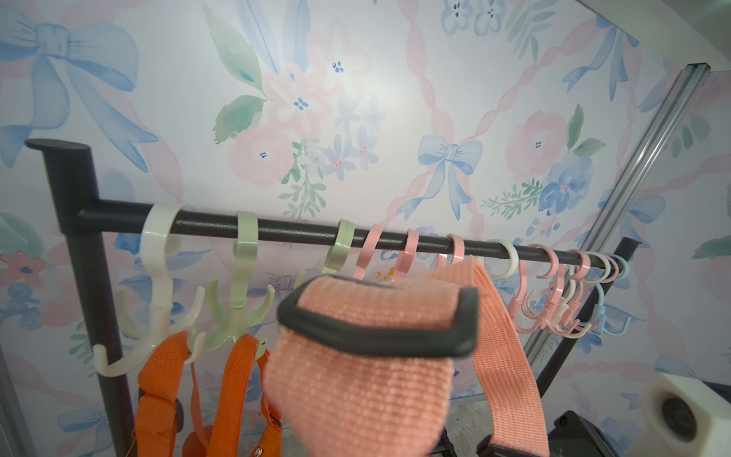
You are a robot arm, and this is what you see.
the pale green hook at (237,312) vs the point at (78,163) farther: The pale green hook at (237,312)
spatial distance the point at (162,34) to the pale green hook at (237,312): 31.0 cm
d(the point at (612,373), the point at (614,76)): 66.3 cm
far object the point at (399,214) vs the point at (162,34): The point at (399,214)
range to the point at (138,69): 29.8 cm
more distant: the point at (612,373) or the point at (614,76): The point at (612,373)
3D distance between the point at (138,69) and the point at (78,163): 23.3 cm
